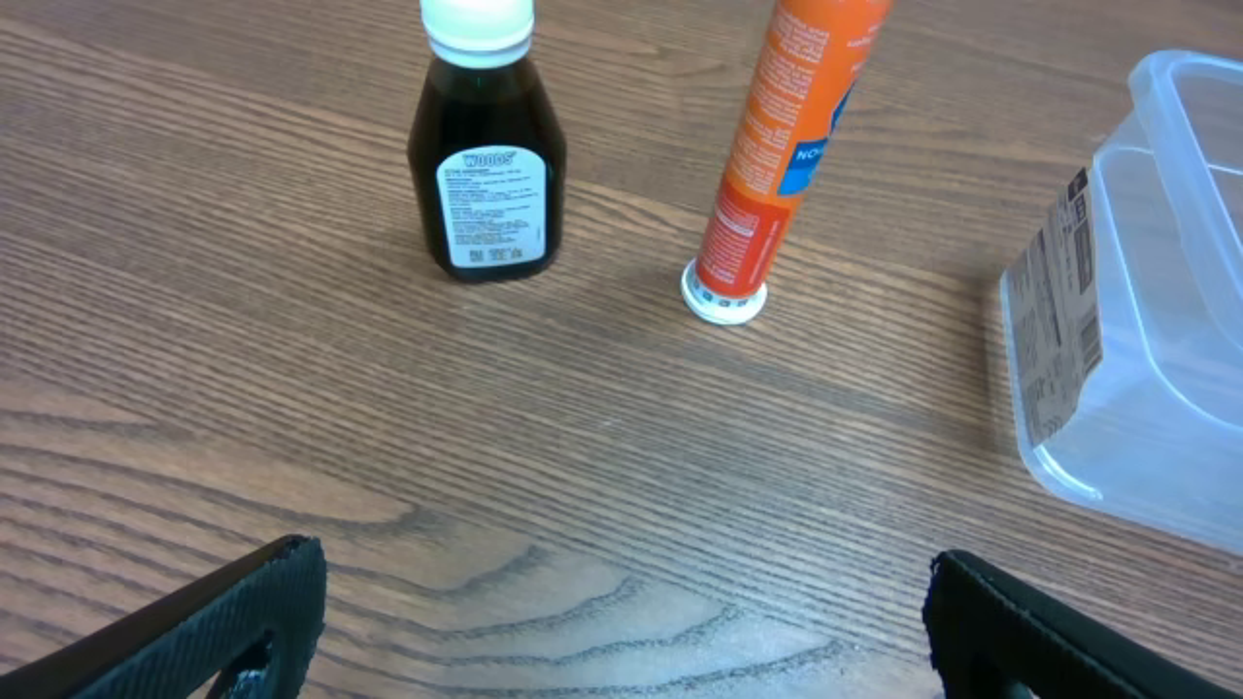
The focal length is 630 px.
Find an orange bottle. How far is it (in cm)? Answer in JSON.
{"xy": [822, 30], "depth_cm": 15.3}
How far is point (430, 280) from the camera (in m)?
0.24
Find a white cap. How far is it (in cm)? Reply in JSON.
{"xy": [480, 30], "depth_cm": 16.7}
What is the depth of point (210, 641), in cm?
7.0
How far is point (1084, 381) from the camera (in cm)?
18.2
